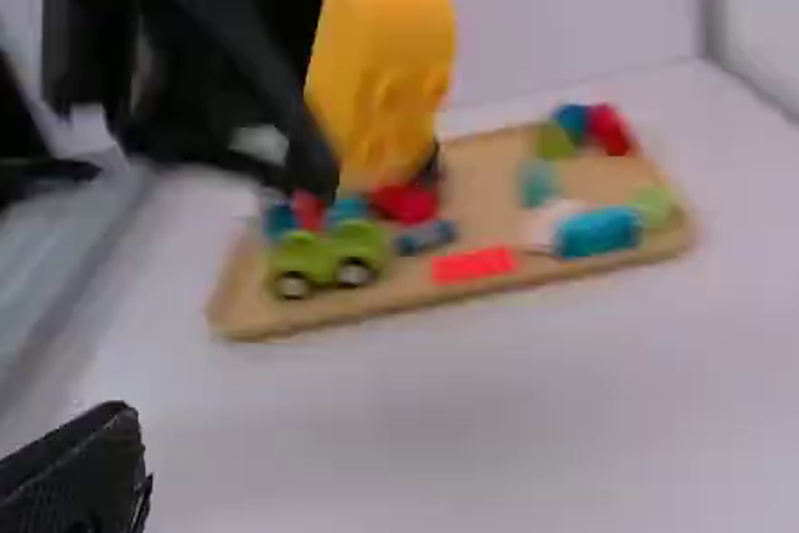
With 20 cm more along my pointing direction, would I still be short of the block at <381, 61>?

no

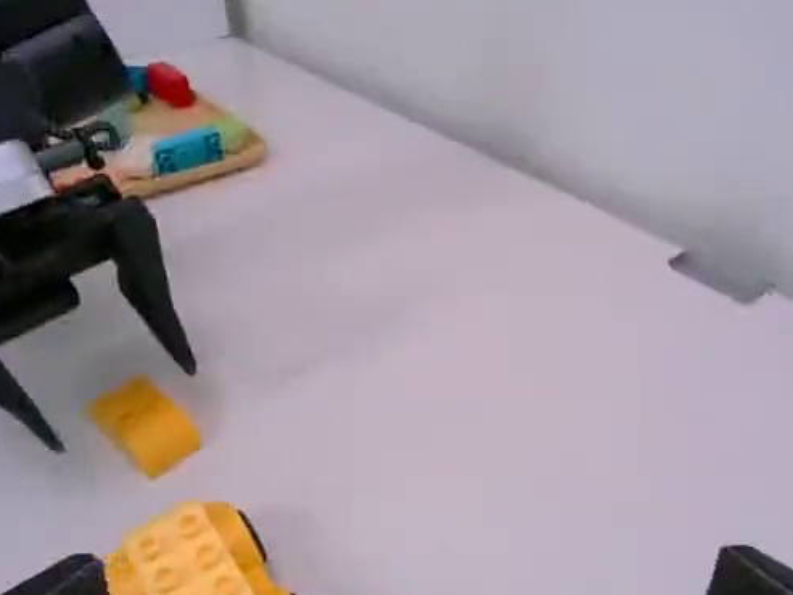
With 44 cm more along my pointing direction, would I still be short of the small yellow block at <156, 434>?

no

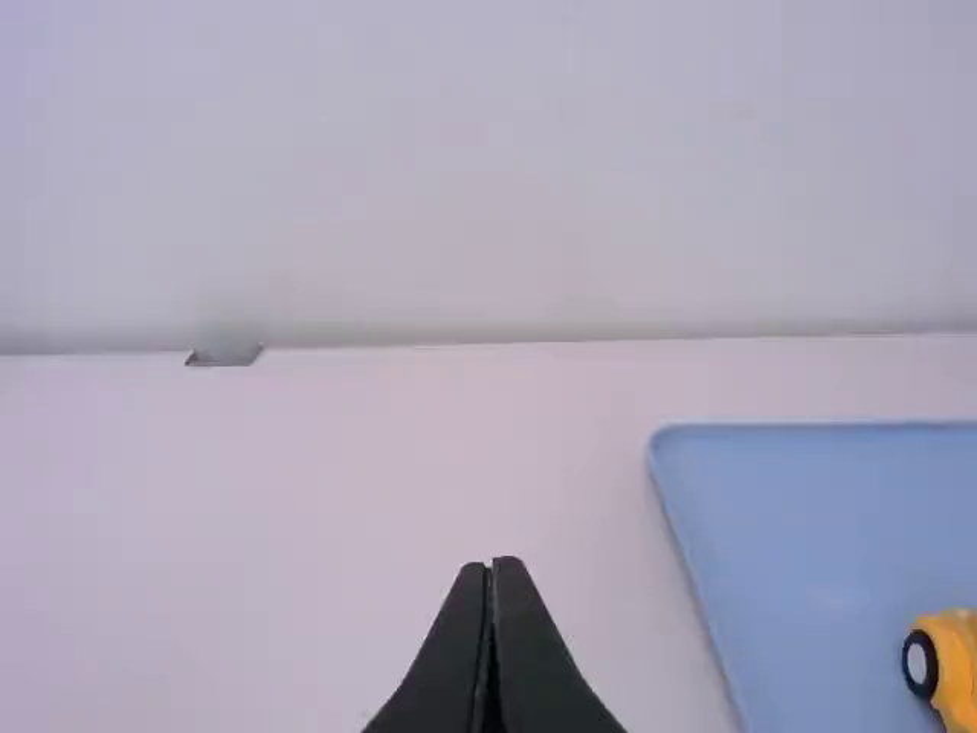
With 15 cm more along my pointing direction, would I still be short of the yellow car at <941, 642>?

no

